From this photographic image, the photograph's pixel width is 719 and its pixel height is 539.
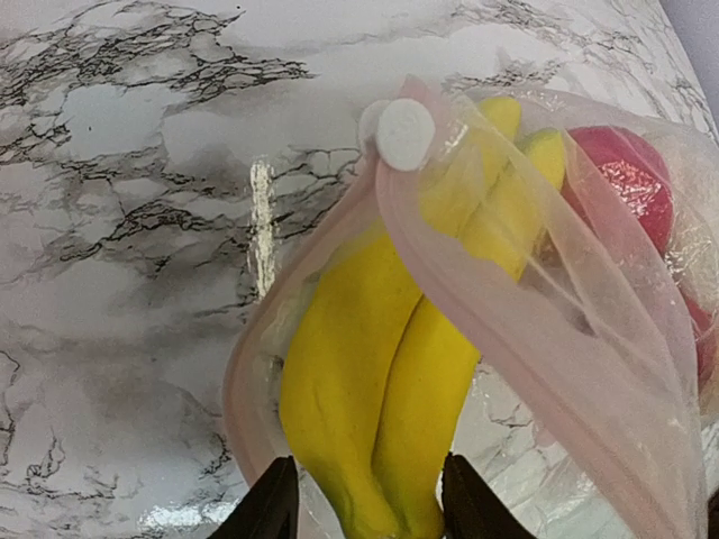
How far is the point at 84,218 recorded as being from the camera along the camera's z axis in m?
0.130

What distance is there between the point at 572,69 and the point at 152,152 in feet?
0.954

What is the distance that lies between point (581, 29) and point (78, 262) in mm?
401

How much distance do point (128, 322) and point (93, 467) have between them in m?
0.066

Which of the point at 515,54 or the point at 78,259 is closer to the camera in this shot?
the point at 78,259

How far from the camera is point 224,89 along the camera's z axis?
0.506 feet

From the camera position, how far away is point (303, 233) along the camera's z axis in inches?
6.22

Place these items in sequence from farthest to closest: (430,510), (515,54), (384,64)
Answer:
(515,54) > (384,64) > (430,510)

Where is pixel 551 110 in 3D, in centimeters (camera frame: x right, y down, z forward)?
(12.3, -11.1, 21.6)

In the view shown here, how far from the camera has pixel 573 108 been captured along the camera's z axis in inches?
8.86

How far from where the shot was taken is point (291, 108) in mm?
163

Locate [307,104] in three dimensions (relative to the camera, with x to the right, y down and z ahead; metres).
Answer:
(-0.028, -0.082, 0.166)

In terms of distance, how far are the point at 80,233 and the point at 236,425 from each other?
105 millimetres

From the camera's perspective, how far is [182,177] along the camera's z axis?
145 millimetres

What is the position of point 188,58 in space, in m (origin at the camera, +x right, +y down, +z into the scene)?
(-0.087, -0.107, 0.150)

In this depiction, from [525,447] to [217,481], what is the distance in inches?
6.07

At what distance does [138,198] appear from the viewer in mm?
138

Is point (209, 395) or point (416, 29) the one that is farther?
point (416, 29)

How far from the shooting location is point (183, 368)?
0.136 m

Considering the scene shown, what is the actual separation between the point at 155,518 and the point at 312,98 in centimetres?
20.4

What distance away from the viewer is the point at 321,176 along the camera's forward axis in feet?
0.536

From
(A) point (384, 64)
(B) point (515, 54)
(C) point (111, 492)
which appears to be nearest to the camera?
(C) point (111, 492)

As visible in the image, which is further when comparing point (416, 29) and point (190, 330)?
point (416, 29)
